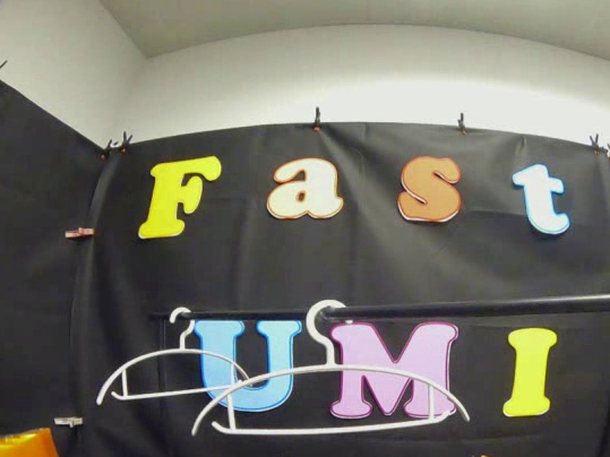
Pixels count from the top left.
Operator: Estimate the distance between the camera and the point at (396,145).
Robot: 1.149 metres
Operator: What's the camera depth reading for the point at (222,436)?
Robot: 0.861 metres
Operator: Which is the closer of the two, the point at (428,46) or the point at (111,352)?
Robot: the point at (111,352)
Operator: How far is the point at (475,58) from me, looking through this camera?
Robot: 1.610 metres
